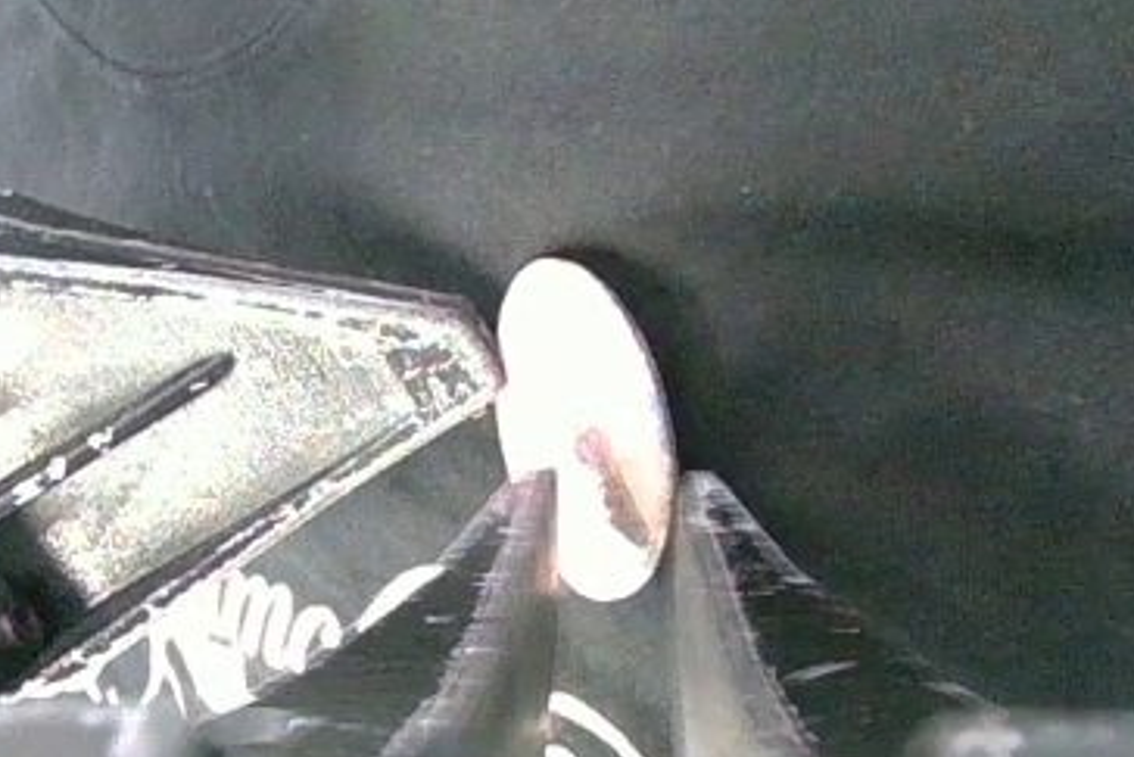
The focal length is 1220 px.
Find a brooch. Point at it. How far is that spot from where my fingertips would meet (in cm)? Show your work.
Where the fingertips would meet: at (615, 492), depth ≈ 14.9 cm
Brooch: at (571, 412), depth ≈ 15.0 cm
Ahead = object depth − fingertip depth = 15.0 − 14.9 = 0.1 cm
Right of the fingertips ≈ -0.5 cm
Down from the fingertips ≈ -1.0 cm
Total distance = √(ahead² + right² + down²) = √(0.1² + (-0.5)² + (-1.0)²) = 1.1 cm
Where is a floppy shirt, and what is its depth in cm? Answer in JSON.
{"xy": [1107, 66], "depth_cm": 9.1}
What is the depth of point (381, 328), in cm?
15.3
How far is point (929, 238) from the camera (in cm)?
10.6
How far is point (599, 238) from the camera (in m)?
0.138
